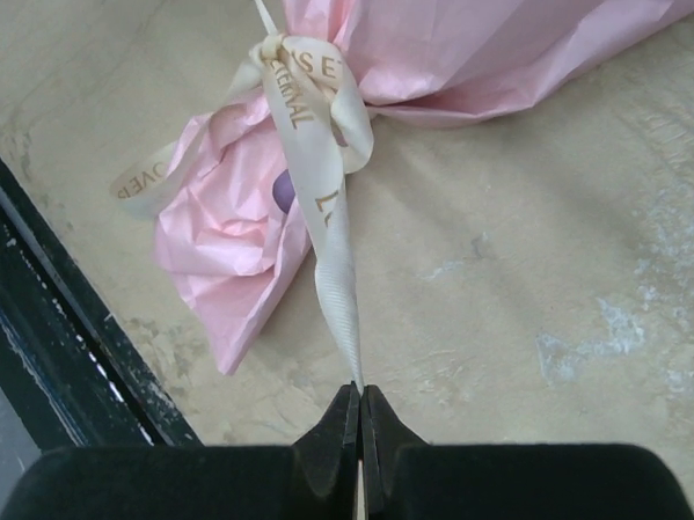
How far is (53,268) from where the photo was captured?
0.44m

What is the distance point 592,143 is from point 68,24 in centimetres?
40.1

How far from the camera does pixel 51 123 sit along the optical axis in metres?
0.43

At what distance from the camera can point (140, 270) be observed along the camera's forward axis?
1.310ft

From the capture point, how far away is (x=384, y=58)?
0.24 meters

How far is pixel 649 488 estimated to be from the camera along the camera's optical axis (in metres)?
0.03

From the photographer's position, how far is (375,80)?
247 millimetres

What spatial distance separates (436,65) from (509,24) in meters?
0.04

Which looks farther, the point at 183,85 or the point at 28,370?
the point at 28,370

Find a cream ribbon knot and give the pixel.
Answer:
(314, 92)

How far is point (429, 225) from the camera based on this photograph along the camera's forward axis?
0.30 metres

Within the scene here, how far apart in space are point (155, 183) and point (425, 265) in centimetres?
18.2

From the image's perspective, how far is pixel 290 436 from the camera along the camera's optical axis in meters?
0.35

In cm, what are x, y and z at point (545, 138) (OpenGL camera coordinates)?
(10.9, 6.7, -27.3)

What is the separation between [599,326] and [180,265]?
0.26 meters

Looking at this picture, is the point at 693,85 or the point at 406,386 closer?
the point at 693,85

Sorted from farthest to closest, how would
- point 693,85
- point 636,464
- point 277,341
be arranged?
point 277,341
point 693,85
point 636,464

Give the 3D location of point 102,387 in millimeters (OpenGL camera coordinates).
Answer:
(-203, -106, -422)
